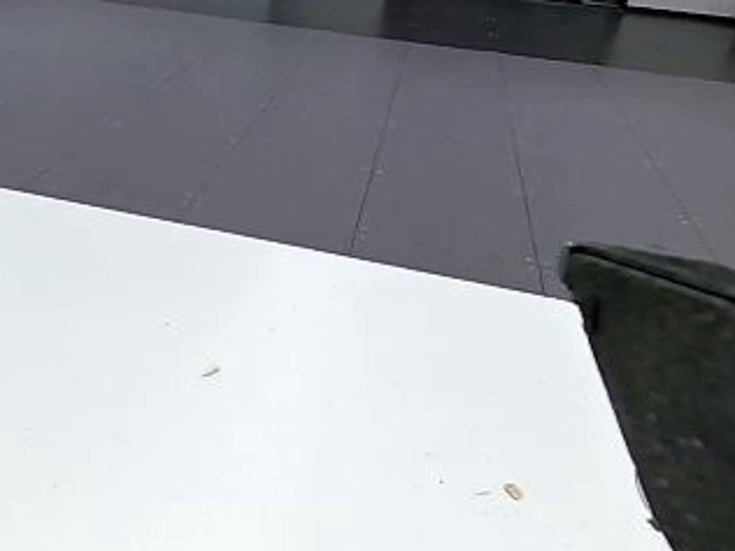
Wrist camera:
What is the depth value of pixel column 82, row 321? 342 mm.
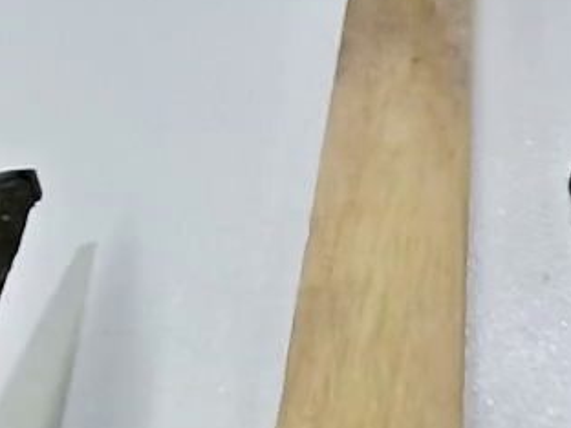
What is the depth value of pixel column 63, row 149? 127 mm.
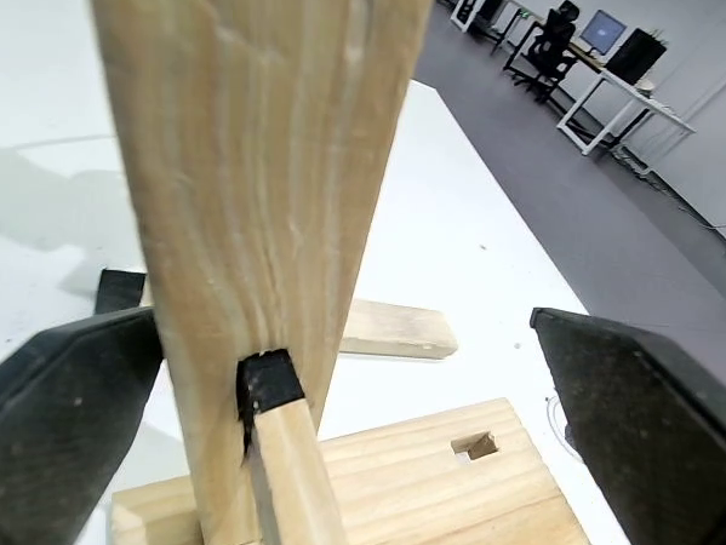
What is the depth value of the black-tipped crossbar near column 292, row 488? 63 mm.
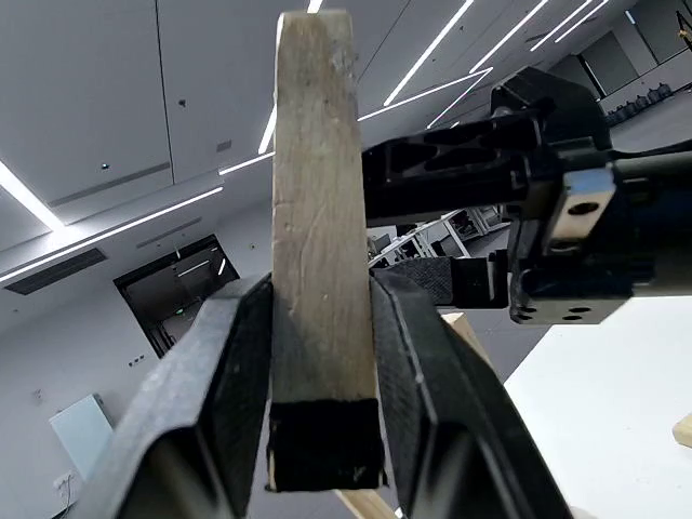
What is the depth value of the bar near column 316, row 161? 99 mm.
